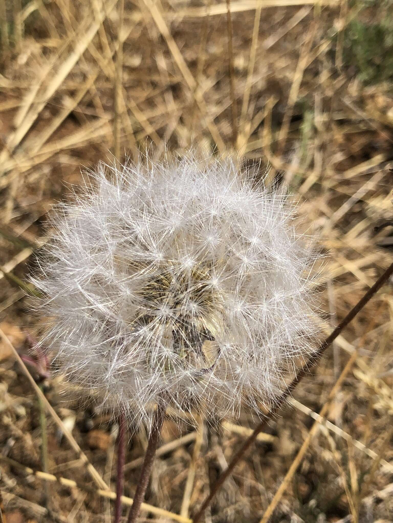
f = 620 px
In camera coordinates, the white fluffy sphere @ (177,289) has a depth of 3.7 in.
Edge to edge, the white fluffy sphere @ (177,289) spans 1.7 in.
